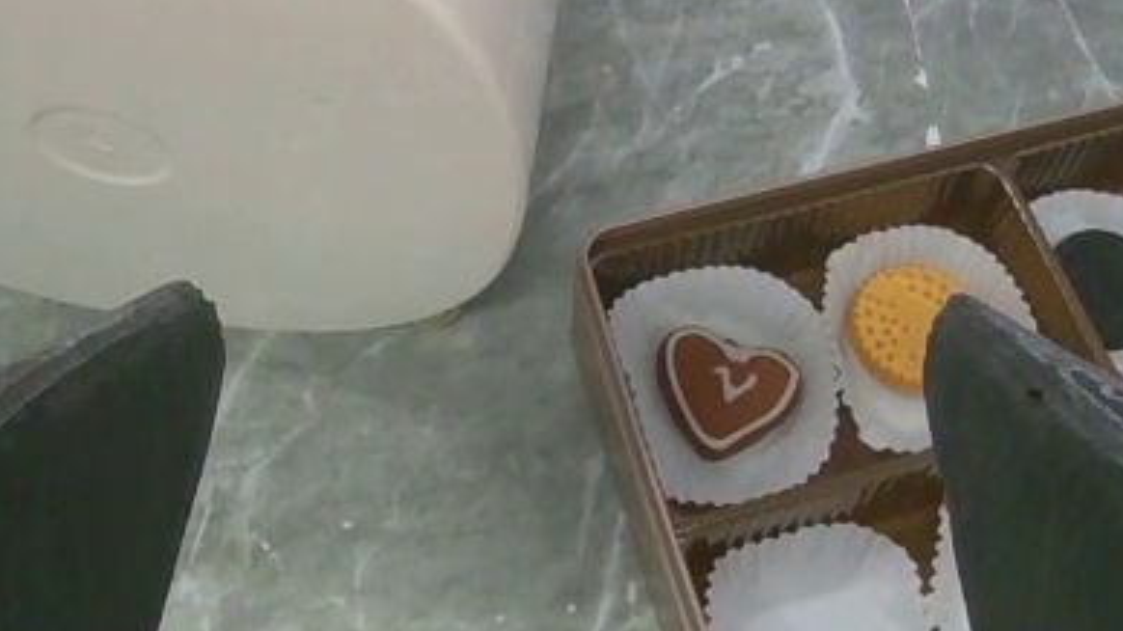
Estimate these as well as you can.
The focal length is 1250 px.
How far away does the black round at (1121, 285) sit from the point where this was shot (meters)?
0.465 meters
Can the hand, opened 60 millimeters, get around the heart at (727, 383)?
yes
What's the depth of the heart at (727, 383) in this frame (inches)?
17.0 inches
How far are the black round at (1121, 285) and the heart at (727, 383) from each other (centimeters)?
15.7 centimeters
